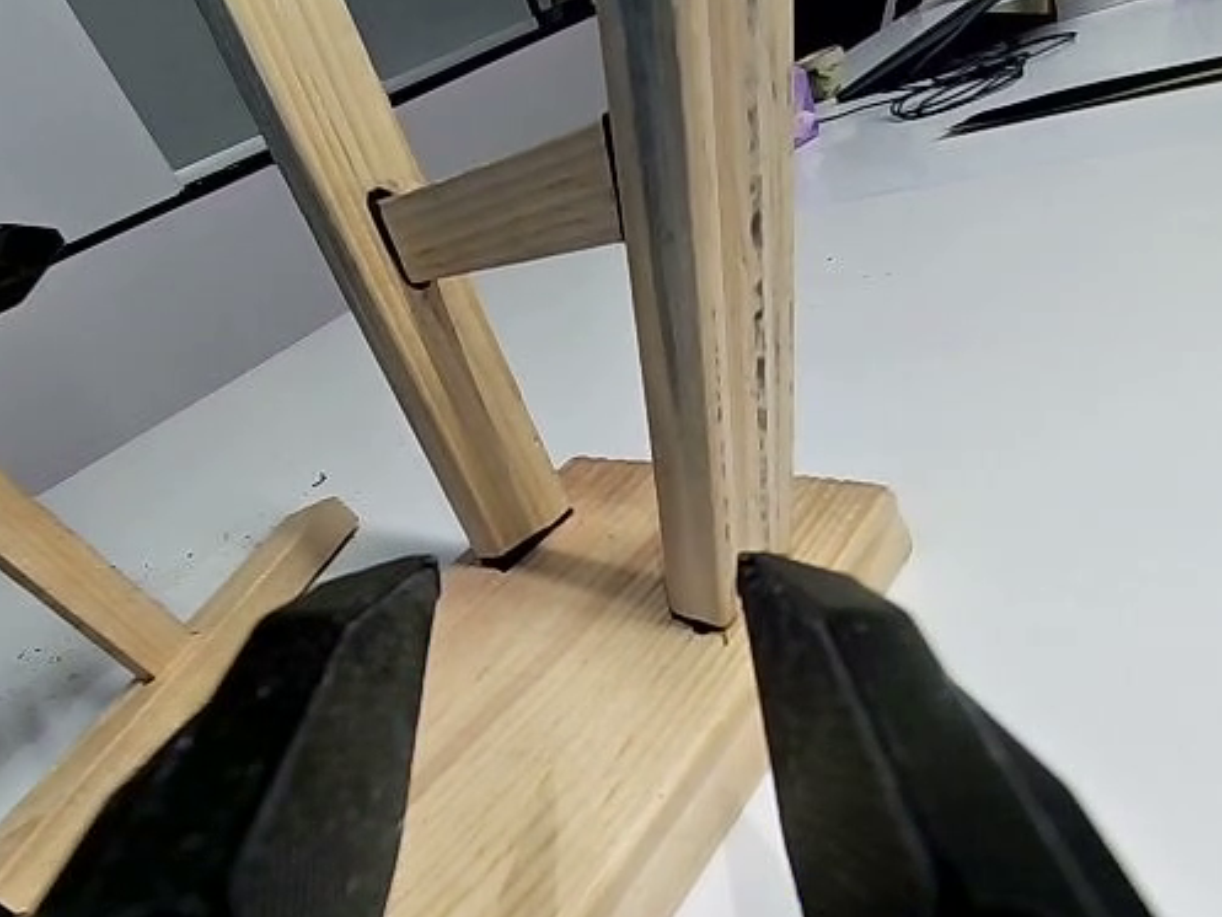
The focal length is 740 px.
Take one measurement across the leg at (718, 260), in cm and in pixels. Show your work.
Actual size ≈ 3.3 cm
Edges: (631, 263), (791, 259)
Apparent size = √((791 − 631)² + (263 − 259)²) = 160 px
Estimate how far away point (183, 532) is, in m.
0.480
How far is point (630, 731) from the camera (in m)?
0.173
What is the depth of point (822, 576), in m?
0.089
